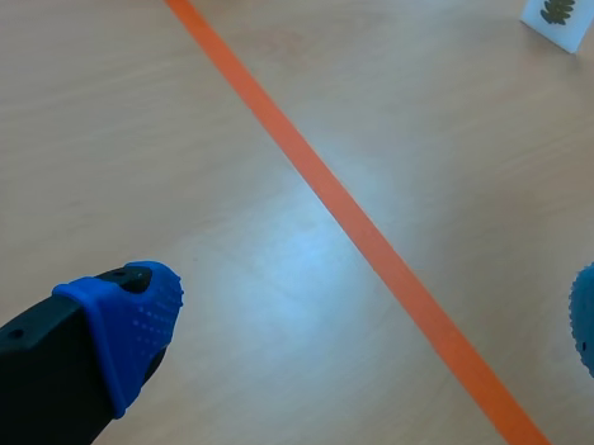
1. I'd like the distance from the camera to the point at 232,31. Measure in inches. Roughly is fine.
about 16 inches
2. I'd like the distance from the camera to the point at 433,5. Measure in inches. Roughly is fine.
about 18 inches
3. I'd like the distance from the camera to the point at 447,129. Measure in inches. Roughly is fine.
about 14 inches
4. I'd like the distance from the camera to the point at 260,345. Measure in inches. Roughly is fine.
about 11 inches
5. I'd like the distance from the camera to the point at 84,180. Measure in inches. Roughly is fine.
about 13 inches
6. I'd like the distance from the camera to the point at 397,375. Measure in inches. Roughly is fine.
about 10 inches
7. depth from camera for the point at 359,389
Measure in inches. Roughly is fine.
about 10 inches
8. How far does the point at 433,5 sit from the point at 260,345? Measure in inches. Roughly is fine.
about 14 inches
